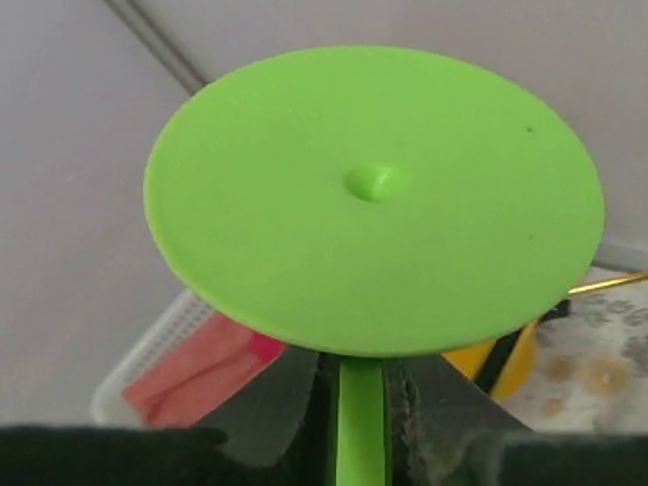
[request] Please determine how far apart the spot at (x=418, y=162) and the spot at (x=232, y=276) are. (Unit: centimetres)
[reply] 3.9 cm.
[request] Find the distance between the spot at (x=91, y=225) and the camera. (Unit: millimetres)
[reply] 826 mm.
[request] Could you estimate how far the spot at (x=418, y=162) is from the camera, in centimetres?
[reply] 11.5 cm.
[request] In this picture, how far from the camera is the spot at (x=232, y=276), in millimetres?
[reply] 97 mm.
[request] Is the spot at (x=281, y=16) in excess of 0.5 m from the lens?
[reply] Yep.
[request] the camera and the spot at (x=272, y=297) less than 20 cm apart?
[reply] Yep.
